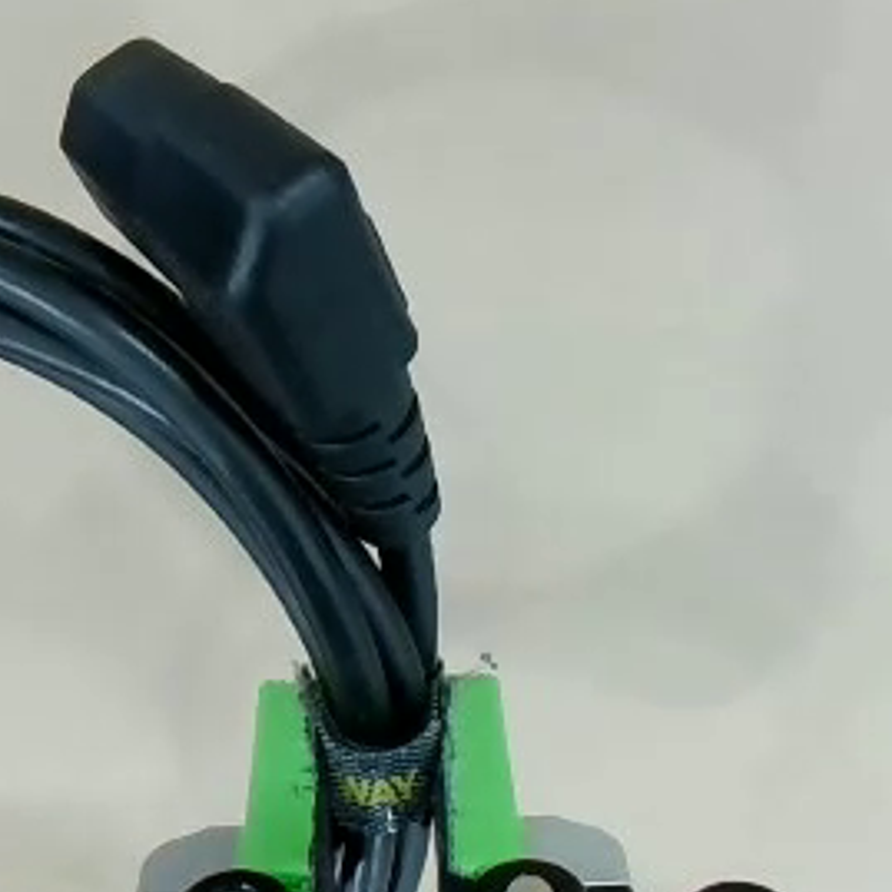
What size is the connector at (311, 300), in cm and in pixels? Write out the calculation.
Actual size: about 5.1 cm
Edges: (116, 52), (430, 450)
Apparent size = sqrt((430 - 116)^2 + (450 - 52)^2) = 507 px
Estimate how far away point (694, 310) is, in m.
0.243
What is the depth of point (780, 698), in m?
0.272
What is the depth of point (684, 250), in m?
0.240
